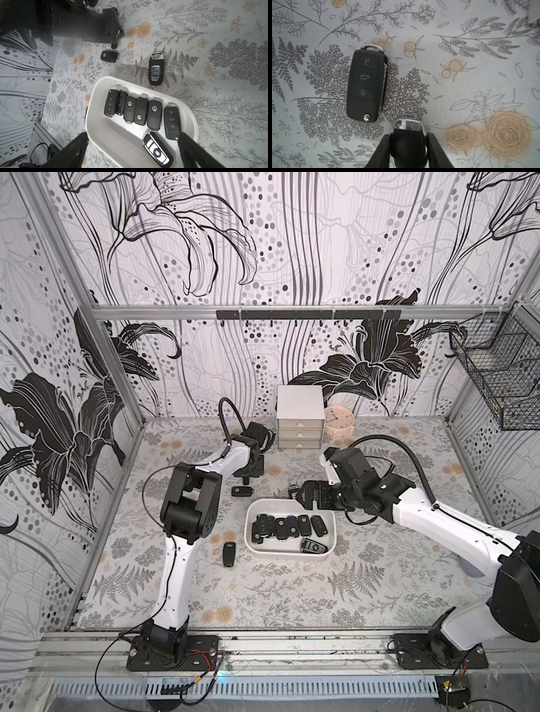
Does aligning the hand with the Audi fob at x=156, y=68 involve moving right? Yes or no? yes
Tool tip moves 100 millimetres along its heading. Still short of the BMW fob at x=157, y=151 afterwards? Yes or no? no
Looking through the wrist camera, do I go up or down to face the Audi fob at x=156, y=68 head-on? up
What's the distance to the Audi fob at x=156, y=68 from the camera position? 234 millimetres
